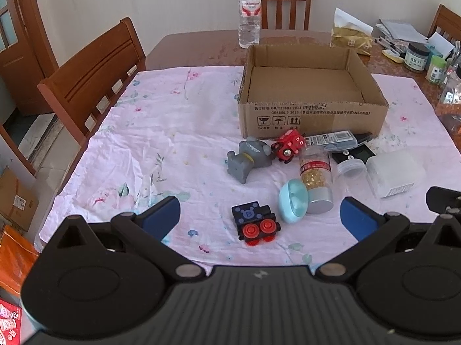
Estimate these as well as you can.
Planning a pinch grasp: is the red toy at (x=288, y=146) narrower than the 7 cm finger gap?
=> yes
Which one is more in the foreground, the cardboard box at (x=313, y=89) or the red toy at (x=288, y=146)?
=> red toy
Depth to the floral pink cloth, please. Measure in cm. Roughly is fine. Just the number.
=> 43
